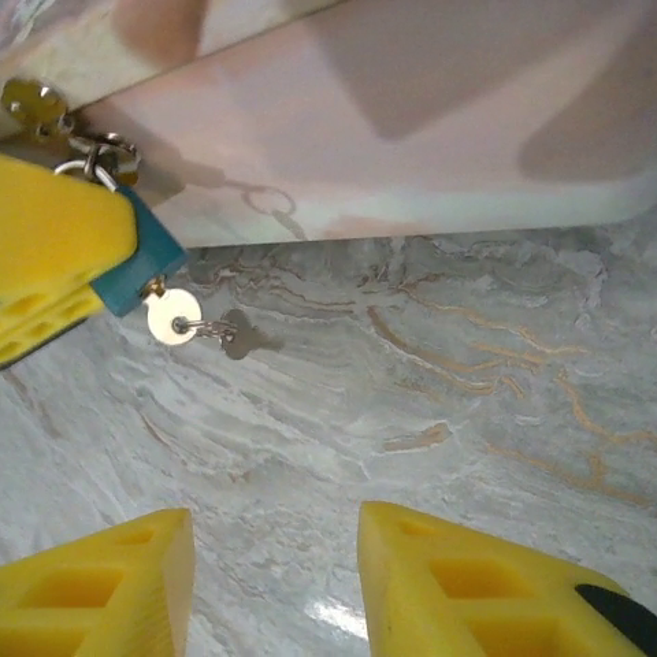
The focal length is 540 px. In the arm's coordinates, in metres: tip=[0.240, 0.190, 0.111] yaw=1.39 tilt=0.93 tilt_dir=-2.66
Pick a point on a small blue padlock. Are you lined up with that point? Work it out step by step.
Small blue padlock: pixel (143, 260)
Where the gripper would land if lowered vertically: (472, 497)
Offset right in the image ~ -0.041 m
Offset up in the image ~ 0.062 m
Image right, in the arm's axes = (cos(yaw), sin(yaw)) = (cos(1.39), sin(1.39)) = (0.180, 0.984)
Image up, in the arm's axes = (-sin(yaw), cos(yaw)) = (-0.984, 0.180)
Move = offset right * image right + offset up * image up = -0.041 * (0.180, 0.984) + 0.062 * (-0.984, 0.180) = (-0.068, -0.029) m
New position = tip + move = (0.240, 0.190) + (-0.068, -0.029) = (0.172, 0.161) m
Length of the move = sqrt((-0.068)**2 + (-0.029)**2) = 0.074 m
Lined up (within 0.02 m)? 0.074 >= 0.02, so no
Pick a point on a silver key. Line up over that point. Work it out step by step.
Silver key: pixel (171, 315)
Where the gripper would land if lowered vertically: (472, 497)
Offset right in the image ~ -0.040 m
Offset up in the image ~ 0.050 m
Image right, in the arm's axes = (cos(yaw), sin(yaw)) = (cos(1.39), sin(1.39)) = (0.180, 0.984)
Image up, in the arm's axes = (-sin(yaw), cos(yaw)) = (-0.984, 0.180)
Move = offset right * image right + offset up * image up = -0.040 * (0.180, 0.984) + 0.050 * (-0.984, 0.180) = (-0.056, -0.030) m
New position = tip + move = (0.240, 0.190) + (-0.056, -0.030) = (0.184, 0.160) m
Length of the move = sqrt((-0.056)**2 + (-0.030)**2) = 0.064 m
Lined up to begin with (within 0.02 m)? 0.064 >= 0.02, so no
